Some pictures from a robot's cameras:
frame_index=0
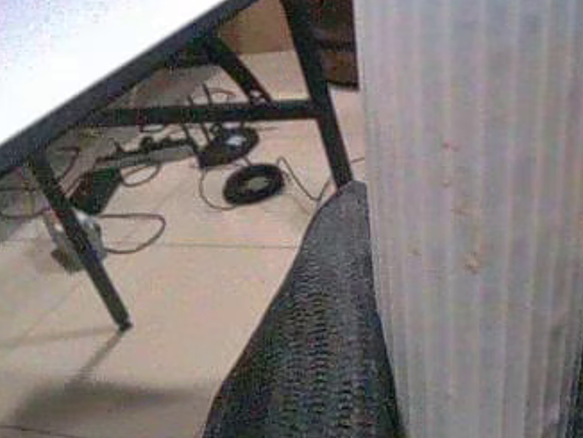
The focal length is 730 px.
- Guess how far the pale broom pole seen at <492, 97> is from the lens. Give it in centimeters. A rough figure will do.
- It's 5 cm away.
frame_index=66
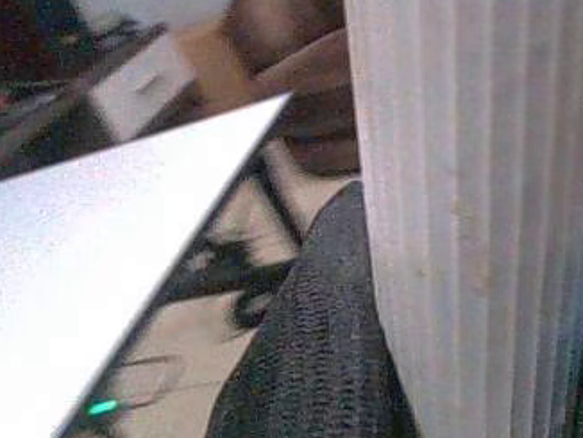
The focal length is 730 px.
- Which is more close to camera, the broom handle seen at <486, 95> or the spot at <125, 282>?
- That would be the broom handle seen at <486, 95>.
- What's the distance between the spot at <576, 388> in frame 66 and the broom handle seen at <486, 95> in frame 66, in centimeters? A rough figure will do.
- 3 cm or so.
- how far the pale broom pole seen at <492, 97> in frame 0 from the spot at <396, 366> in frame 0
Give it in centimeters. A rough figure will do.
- Roughly 3 cm in a straight line.
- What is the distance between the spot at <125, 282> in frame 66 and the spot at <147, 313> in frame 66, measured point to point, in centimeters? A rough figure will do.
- Straight line: 6 cm.
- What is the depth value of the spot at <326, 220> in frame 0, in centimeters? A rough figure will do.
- The spot at <326, 220> in frame 0 sits about 8 cm away.
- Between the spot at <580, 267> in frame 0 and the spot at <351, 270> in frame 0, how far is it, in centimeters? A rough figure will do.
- Around 2 cm, point to point.
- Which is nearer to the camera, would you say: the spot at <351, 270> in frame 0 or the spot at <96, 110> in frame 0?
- The spot at <351, 270> in frame 0, by the look of it.
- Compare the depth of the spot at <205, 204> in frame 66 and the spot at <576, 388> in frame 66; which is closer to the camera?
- Pretty sure it's the spot at <576, 388> in frame 66.
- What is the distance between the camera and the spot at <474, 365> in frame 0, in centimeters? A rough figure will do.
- It's 6 cm away.
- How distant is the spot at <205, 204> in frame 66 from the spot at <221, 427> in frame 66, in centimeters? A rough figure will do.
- Estimated: 69 cm.
